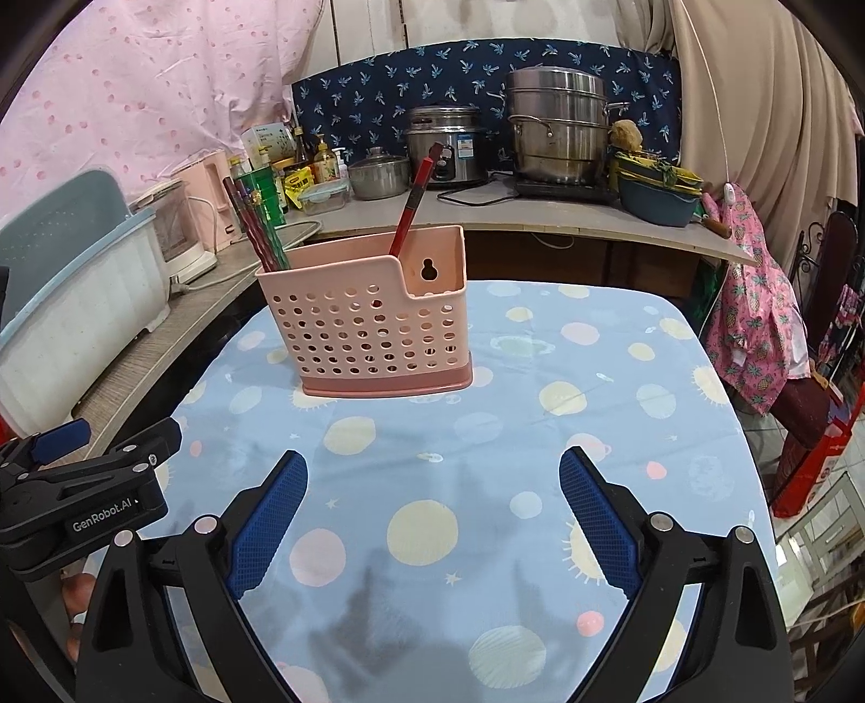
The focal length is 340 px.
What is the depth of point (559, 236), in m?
0.689
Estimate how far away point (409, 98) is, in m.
0.909
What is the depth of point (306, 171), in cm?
91.3
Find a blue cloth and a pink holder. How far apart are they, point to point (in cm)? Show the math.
Blue cloth: at (433, 567), depth ~ 20.1 cm
Pink holder: at (371, 323), depth ~ 28.3 cm
Offset in the image plane ~ 18.3 cm
Depth offset = 28.3 - 20.1 = 8.2 cm
Distance = sqrt(offset in the image plane**2 + depth offset**2) = sqrt(18.3**2 + 8.2**2) = 20.1 cm
